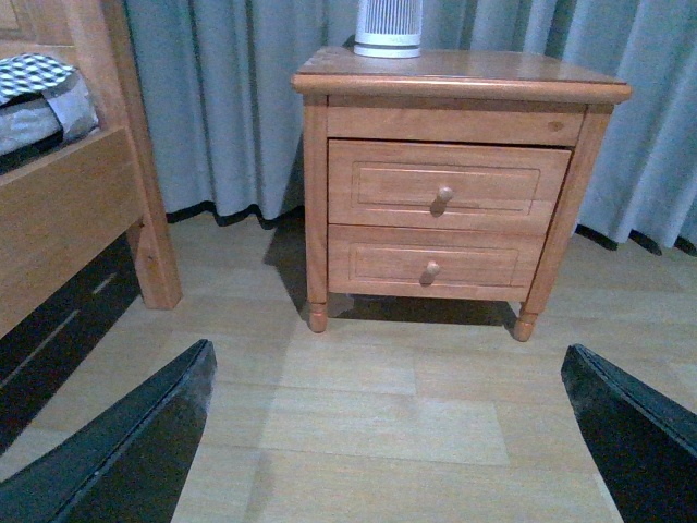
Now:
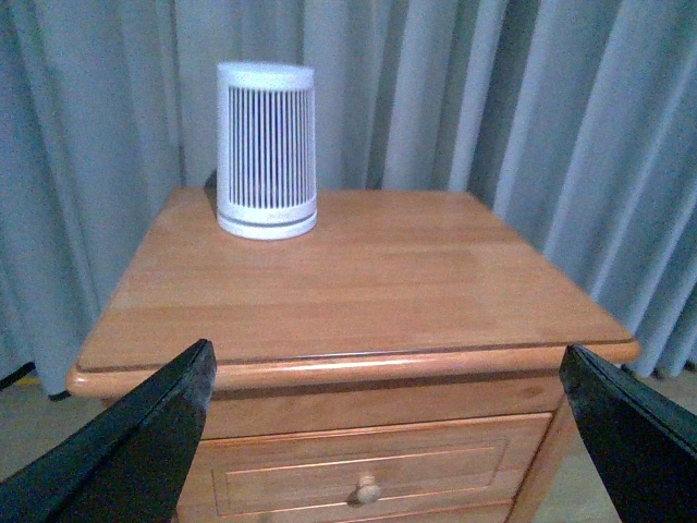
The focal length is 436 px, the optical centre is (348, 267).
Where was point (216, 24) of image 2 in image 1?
out of view
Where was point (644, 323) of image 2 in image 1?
out of view
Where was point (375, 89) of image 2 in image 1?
out of view
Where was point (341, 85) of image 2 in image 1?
out of view
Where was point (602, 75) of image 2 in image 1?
out of view
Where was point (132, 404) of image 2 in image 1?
on the gripper
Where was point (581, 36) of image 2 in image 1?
out of view
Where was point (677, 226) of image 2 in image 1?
out of view
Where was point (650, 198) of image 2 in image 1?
out of view
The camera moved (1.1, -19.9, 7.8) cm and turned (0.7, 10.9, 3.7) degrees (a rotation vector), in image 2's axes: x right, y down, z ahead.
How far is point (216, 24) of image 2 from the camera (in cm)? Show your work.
Same point in image 1: out of view, so can't triangulate
Estimated depth ≈ 59.2 cm
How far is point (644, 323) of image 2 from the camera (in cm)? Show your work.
Same point in image 1: out of view, so can't triangulate
Estimated depth ≈ 101.5 cm
